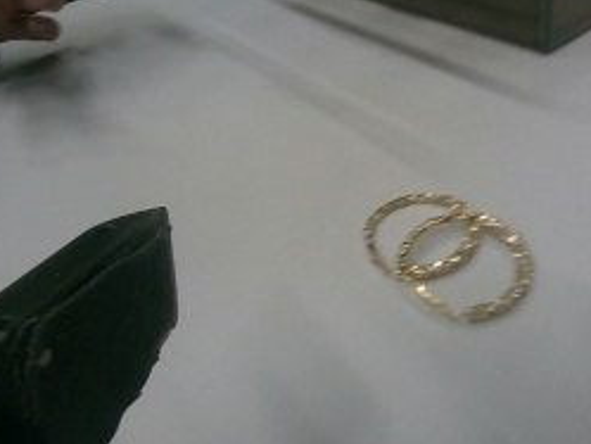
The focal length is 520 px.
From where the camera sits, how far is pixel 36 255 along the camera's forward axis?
0.239 metres

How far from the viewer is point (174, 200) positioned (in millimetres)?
245

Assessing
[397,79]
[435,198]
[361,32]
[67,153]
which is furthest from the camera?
[361,32]

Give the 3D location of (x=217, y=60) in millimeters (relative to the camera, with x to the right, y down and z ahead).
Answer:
(-51, -108, 352)

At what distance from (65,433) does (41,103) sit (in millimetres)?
340

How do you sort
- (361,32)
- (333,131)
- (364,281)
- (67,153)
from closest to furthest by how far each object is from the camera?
(364,281)
(333,131)
(67,153)
(361,32)

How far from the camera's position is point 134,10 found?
472 mm

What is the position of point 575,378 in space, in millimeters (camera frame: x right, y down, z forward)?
(78, 44, 135)

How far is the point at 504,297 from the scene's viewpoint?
16.0 centimetres

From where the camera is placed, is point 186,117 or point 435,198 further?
point 186,117

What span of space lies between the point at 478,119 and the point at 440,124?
0.018m

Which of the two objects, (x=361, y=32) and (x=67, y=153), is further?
(x=361, y=32)

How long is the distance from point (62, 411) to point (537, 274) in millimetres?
146

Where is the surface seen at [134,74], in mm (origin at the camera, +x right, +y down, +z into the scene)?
(-107, -100, 362)

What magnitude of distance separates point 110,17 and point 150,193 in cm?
28.8

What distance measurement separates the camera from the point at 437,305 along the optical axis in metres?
0.166

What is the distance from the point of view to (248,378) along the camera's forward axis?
16.6cm

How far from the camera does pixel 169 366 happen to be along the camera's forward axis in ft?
0.581

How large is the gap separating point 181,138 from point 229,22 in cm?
16.0

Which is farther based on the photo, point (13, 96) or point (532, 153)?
point (13, 96)

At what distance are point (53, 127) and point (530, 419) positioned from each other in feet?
1.005

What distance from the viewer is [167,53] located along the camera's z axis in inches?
14.93

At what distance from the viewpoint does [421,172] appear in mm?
217
